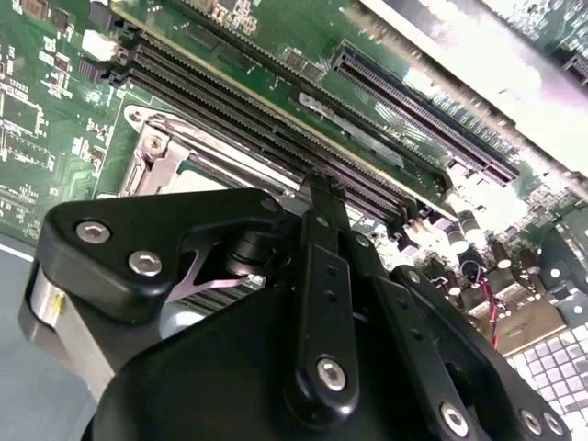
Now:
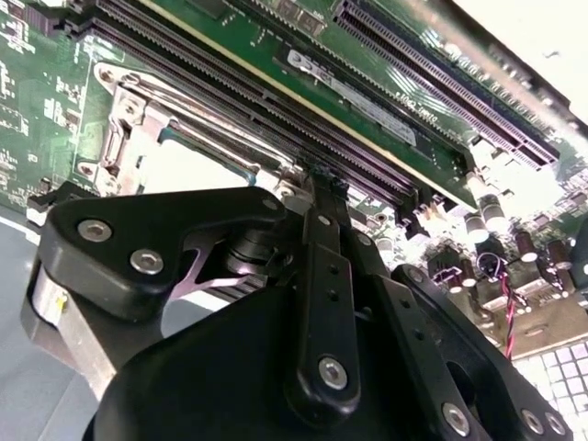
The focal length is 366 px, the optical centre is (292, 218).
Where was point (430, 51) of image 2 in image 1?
[410, 93]
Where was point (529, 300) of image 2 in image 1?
[508, 304]
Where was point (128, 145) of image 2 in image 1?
[148, 177]
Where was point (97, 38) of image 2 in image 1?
[131, 85]
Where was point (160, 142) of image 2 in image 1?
[179, 173]
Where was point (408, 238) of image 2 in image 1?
[400, 250]
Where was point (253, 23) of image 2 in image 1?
[268, 72]
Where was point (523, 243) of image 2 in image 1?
[497, 252]
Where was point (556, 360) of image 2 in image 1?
[536, 355]
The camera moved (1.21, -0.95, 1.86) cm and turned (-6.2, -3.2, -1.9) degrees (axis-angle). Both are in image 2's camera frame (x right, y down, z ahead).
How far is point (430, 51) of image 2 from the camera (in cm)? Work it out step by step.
In image 1: (410, 93)
Lens distortion: small
Corrected for the turn = (410, 93) rotated by (6.2, 3.2, 1.9) degrees = (444, 48)
Parallax in x = 444 - 430 = 14 px
Pixels from centre = 444 - 292 = 152 px
Depth = (focal length · move right - pixels from centre · move ahead) / parallax = (366 · 1.21 - 152 · 1.86) / 14 = (442.86 - 282.72) / 14 = 160.14 / 14 = 11.4 cm
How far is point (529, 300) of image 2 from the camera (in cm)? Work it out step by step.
In image 1: (508, 304)
Lens distortion: small
Corrected for the turn = (508, 304) rotated by (6.2, 3.2, 1.9) degrees = (529, 273)
Parallax in y = 273 - 300 = -27 px
Pixels from centre = 273 - 218 = 55 px
Depth = (focal length · move down - pixels from centre · move ahead) / parallax = (366 · (-0.95) - 55 · 1.86) / (-27) = (-347.7 - 102.3) / (-27) = -450 / (-27) = 16.7 cm
